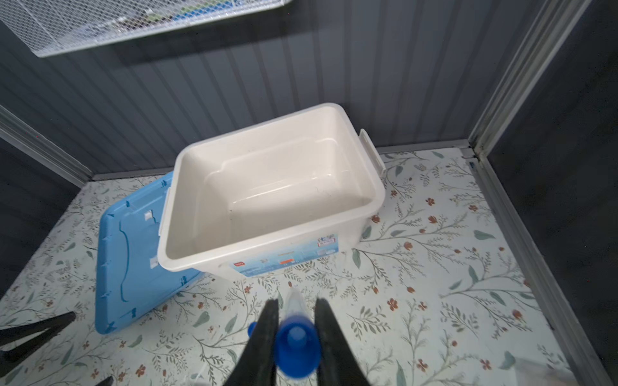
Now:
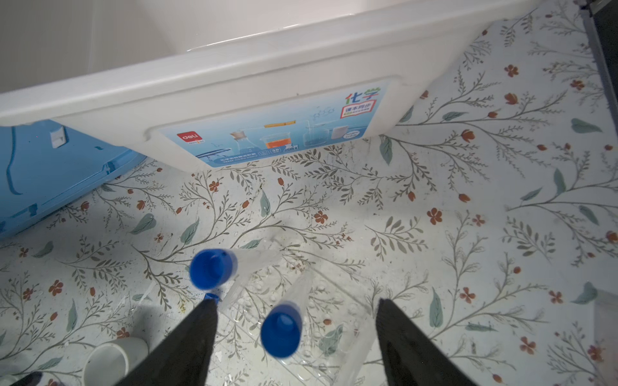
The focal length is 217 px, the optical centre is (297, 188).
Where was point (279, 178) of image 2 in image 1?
[289, 281]
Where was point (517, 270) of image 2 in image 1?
[454, 343]
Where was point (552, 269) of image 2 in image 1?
[479, 342]
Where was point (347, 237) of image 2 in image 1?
hidden
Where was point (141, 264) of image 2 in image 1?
[198, 350]
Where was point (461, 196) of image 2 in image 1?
[408, 288]
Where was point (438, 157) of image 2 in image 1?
[390, 261]
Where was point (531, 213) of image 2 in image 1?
[458, 299]
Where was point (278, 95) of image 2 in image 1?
[283, 244]
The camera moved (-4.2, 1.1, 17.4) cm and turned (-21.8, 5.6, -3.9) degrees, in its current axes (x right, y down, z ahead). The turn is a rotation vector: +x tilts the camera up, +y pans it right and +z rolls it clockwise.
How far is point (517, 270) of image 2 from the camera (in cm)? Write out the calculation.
Same point in image 1: (454, 343)
Lens distortion: small, but non-square pixels can throw off triangulation
Depth by eye: about 22.3 cm
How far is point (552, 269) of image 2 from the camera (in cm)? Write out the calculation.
Same point in image 1: (479, 342)
Lens distortion: small, but non-square pixels can throw off triangulation
Depth by eye: about 22.1 cm
